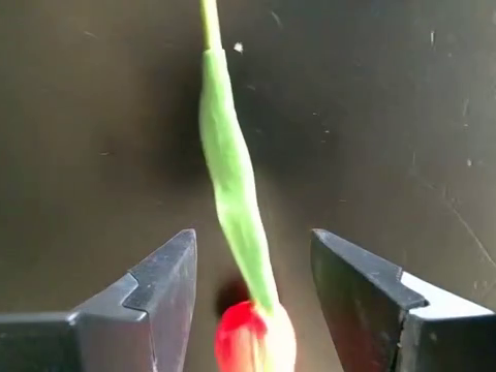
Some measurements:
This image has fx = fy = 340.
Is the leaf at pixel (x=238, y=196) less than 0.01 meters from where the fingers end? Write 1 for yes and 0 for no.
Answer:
0
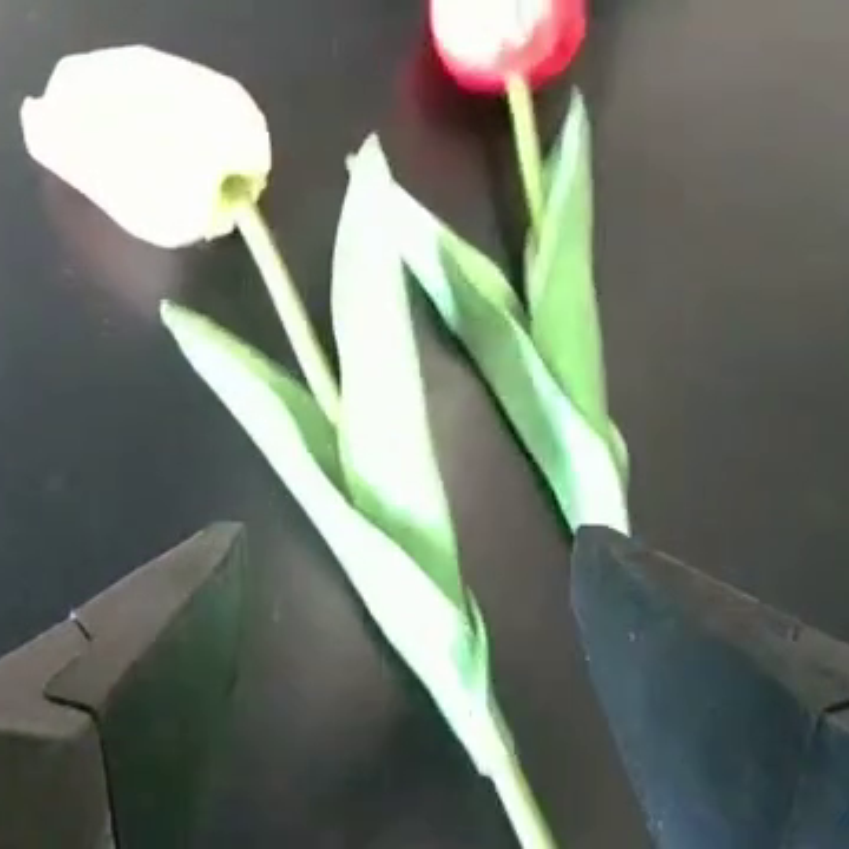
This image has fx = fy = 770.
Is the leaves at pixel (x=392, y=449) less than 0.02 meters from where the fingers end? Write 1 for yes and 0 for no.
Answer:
0
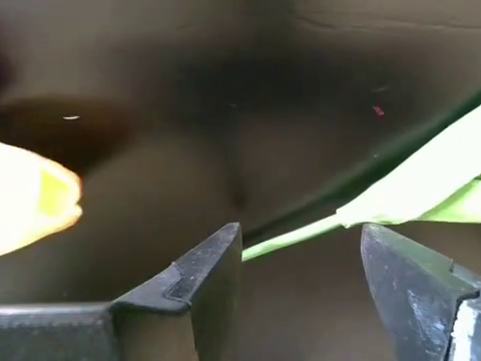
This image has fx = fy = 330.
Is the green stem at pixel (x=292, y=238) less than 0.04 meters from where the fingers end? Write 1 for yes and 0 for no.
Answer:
1
